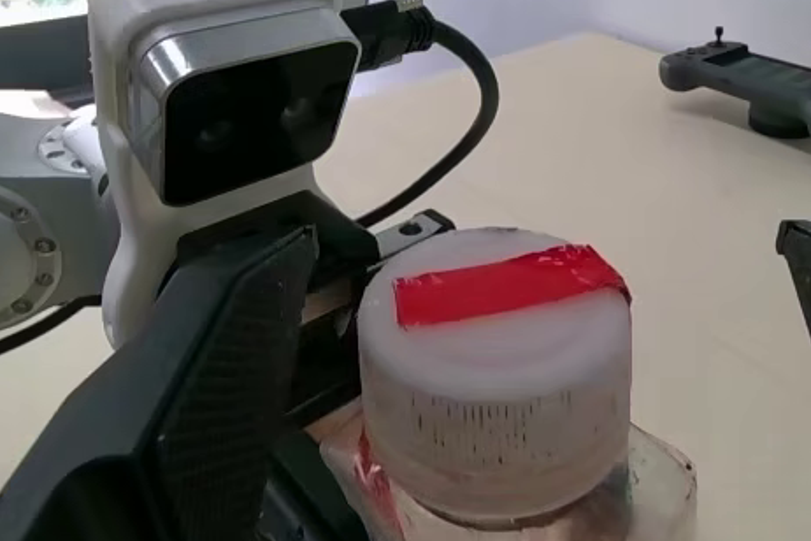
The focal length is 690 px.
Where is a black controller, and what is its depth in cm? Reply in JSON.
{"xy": [797, 102], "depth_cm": 55.2}
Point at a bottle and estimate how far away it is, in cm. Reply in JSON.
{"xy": [494, 466], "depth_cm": 9.4}
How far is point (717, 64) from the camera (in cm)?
63.2
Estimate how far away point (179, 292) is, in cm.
7.5
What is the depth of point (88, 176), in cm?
21.0
